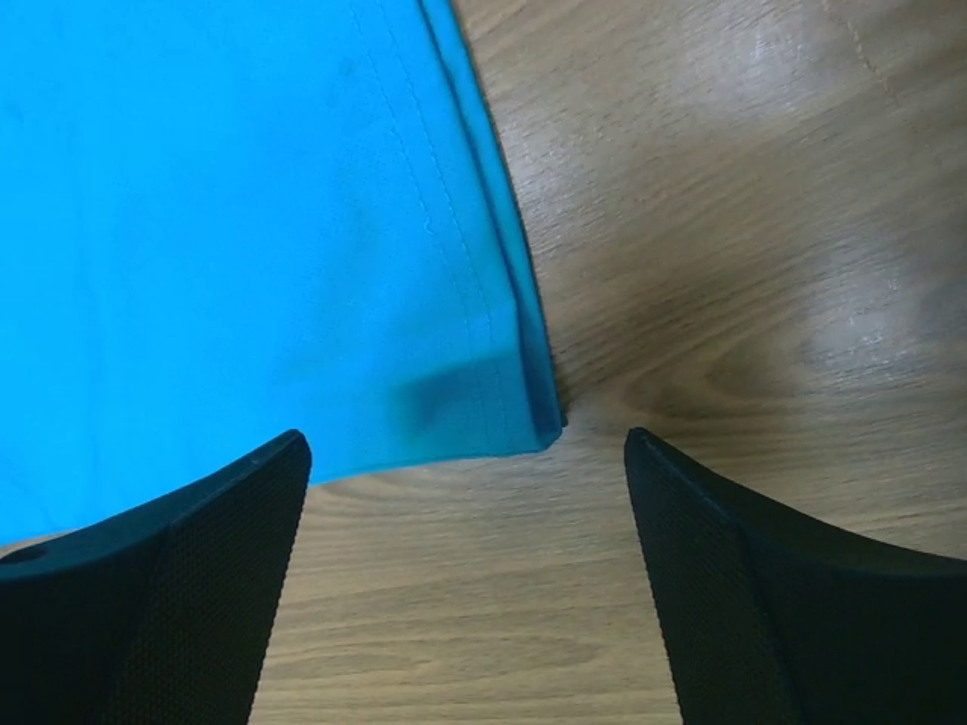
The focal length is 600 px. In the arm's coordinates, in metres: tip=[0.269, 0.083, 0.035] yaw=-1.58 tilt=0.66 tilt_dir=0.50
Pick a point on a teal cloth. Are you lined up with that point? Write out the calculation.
Teal cloth: pixel (263, 234)
Where the gripper would land if lowered vertically: (488, 419)
Offset right in the picture ≈ -0.071 m
Offset up in the picture ≈ 0.048 m
Picture right, in the arm's axes = (cos(yaw), sin(yaw)) = (cos(-1.58), sin(-1.58)) = (-0.009, -1.000)
Picture up, in the arm's axes = (-sin(yaw), cos(yaw)) = (1.000, -0.009)
Move = offset right × picture right + offset up × picture up = -0.071 × (-0.009, -1.000) + 0.048 × (1.000, -0.009) = (0.049, 0.071) m
New position = tip + move = (0.269, 0.083) + (0.049, 0.071) = (0.318, 0.154) m
Length of the move = √(0.049² + 0.071²) = 0.086 m
Lined up (within 0.02 m)? 0.086 ≥ 0.02, so no
